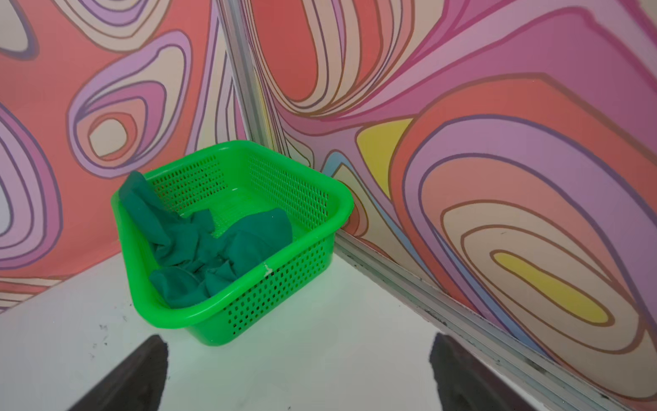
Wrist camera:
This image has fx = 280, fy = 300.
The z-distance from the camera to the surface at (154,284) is 0.281 m.
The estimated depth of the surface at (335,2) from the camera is 0.326 m.
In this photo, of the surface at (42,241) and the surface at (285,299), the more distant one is the surface at (42,241).
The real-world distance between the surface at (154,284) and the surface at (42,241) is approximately 0.323 m.
